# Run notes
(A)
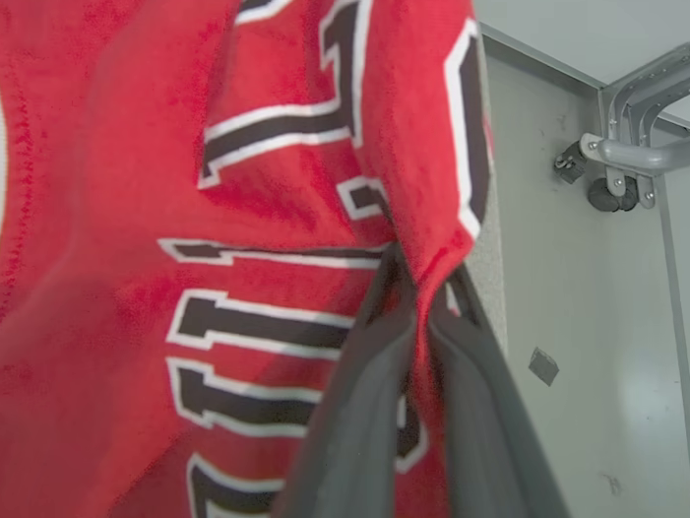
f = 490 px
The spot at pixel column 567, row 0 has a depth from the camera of 0.59 metres.
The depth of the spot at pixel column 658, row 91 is 0.70 metres.
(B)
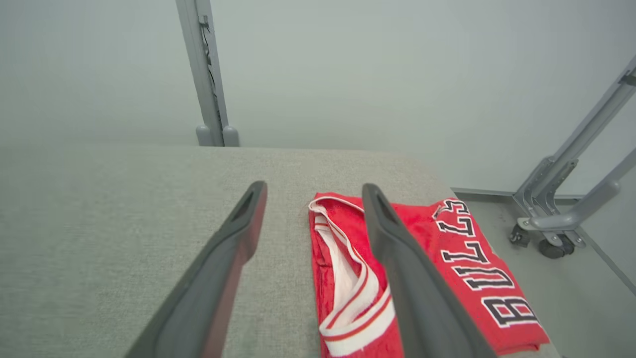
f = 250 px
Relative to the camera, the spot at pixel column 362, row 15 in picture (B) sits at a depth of 0.49 metres.
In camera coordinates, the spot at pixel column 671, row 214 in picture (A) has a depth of 0.73 metres.
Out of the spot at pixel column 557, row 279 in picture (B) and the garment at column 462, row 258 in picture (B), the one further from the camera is the spot at pixel column 557, row 279 in picture (B).
